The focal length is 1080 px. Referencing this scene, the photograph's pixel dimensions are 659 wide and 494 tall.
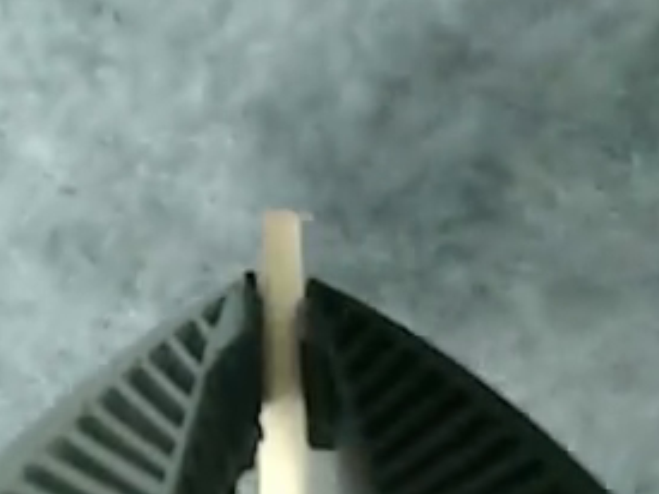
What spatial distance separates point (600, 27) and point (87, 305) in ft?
0.23

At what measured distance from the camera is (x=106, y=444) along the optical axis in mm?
103

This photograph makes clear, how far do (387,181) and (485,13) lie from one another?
0.076 ft

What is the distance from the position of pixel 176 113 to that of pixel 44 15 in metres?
0.02

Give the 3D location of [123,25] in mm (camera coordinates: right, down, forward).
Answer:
(-23, -25, 120)

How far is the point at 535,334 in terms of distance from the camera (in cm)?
13.8

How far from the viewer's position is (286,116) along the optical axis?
0.12 metres

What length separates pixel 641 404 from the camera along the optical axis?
0.468ft

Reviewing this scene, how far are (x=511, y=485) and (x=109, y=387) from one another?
0.132ft

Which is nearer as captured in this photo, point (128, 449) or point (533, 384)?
point (128, 449)

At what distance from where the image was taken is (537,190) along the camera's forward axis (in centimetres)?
12.8

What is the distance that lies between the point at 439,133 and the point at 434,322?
2.6cm

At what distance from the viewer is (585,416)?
14.3cm

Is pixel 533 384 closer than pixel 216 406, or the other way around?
pixel 216 406

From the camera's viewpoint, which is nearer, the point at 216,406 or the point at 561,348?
the point at 216,406

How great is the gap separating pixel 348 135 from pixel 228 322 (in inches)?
1.01

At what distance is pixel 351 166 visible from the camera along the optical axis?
127 millimetres

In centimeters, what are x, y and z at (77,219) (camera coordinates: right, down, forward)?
(-3.0, -0.3, 13.1)

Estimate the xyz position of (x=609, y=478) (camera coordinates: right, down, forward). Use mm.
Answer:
(38, 32, 149)

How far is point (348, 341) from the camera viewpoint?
11.8 cm

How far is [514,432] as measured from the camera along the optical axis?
10.1 centimetres
